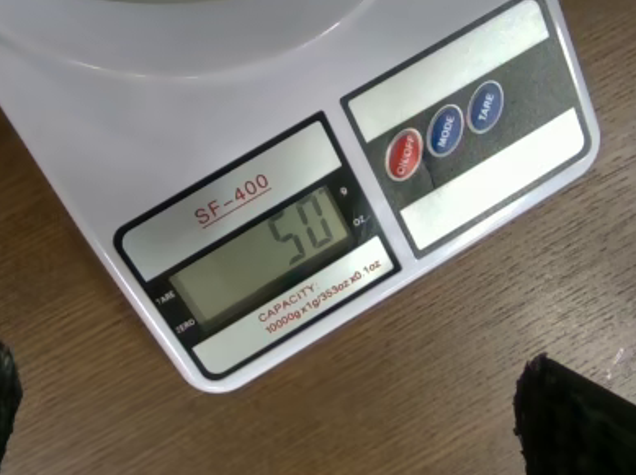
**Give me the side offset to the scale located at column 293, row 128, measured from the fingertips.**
0.5 cm right

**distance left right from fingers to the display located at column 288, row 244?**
0.4 cm right

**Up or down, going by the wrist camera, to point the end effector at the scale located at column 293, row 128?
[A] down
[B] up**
[B]

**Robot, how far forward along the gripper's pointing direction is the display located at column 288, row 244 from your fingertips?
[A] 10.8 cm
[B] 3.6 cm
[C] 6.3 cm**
[C]

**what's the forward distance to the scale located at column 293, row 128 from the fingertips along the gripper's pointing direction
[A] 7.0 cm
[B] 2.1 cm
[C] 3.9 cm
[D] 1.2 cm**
[A]

